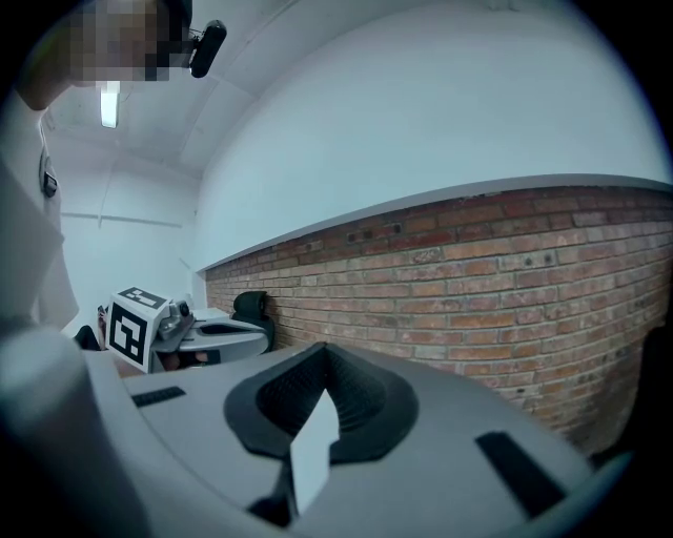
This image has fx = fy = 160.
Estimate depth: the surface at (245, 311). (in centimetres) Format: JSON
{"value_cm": 94.9}
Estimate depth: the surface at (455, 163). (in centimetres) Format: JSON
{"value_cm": 33.5}
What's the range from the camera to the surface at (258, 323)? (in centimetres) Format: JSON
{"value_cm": 88.2}
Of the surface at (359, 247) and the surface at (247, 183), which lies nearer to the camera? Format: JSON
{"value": "surface at (359, 247)"}
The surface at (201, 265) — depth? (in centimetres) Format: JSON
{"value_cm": 157.5}
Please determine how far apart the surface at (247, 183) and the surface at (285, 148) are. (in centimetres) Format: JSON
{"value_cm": 39.7}
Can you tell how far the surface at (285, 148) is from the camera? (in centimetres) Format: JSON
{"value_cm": 73.8}
